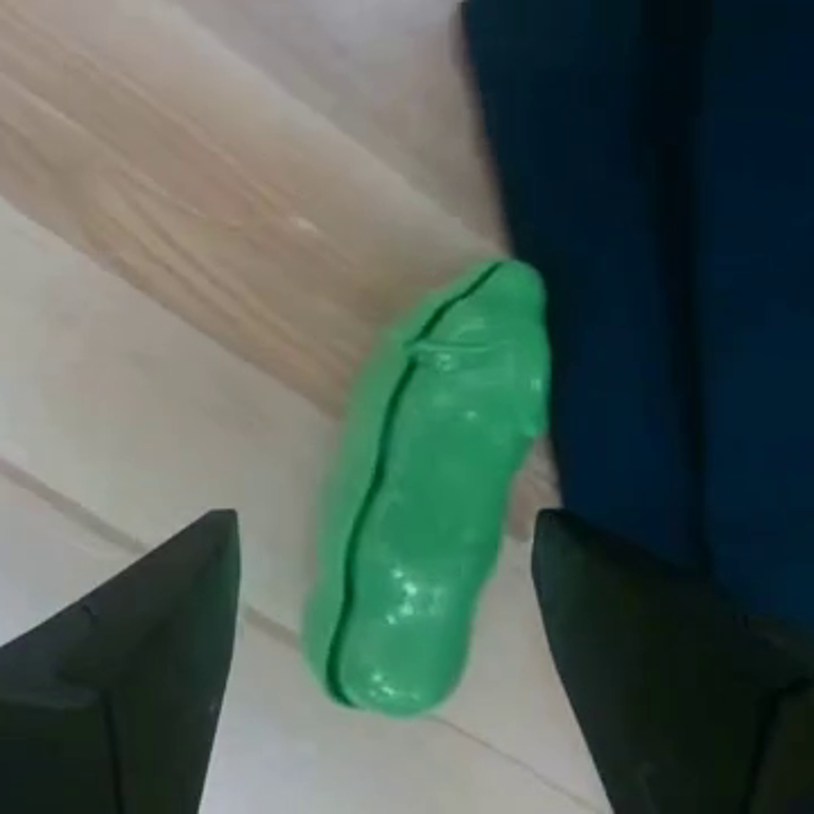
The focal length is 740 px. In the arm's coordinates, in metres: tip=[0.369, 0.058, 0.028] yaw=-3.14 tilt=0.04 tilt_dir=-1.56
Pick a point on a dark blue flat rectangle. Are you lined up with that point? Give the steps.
Dark blue flat rectangle: pixel (769, 272)
Spot straight below the gripper: (385, 505)
Error right in the picture ≈ 0.068 m
Error up in the picture ≈ 0.035 m
Picture right, in the arm's axes = (cos(yaw), sin(yaw)) = (cos(-3.14), sin(-3.14)) = (-1.000, -0.002)
Picture up, in the arm's axes = (-sin(yaw), cos(yaw)) = (0.002, -1.000)
Move = error right * picture right + error up * picture up = 0.068 * (-1.000, -0.002) + 0.035 * (0.002, -1.000) = (-0.068, -0.035) m
Goal = tip + move = (0.369, 0.058) + (-0.068, -0.035) = (0.301, 0.023) m
Length of the move = sqrt((-0.068)^2 + (-0.035)^2) = 0.076 m
Lined up (within 0.02 m)? 0.076 >= 0.02, so no
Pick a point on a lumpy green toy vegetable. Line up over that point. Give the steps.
Lumpy green toy vegetable: pixel (423, 489)
Spot straight below the gripper: (385, 505)
Error right in the picture ≈ 0.006 m
Error up in the picture ≈ 0.002 m
Picture right, in the arm's axes = (cos(yaw), sin(yaw)) = (cos(-3.14), sin(-3.14)) = (-1.000, -0.002)
Picture up, in the arm's axes = (-sin(yaw), cos(yaw)) = (0.002, -1.000)
Move = error right * picture right + error up * picture up = 0.006 * (-1.000, -0.002) + 0.002 * (0.002, -1.000) = (-0.006, -0.002) m
Goal = tip + move = (0.369, 0.058) + (-0.006, -0.002) = (0.363, 0.056) m
Length of the move = sqrt((-0.006)^2 + (-0.002)^2) = 0.006 m
Lined up to begin with (within 0.02 m)? 0.006 < 0.02, so yes
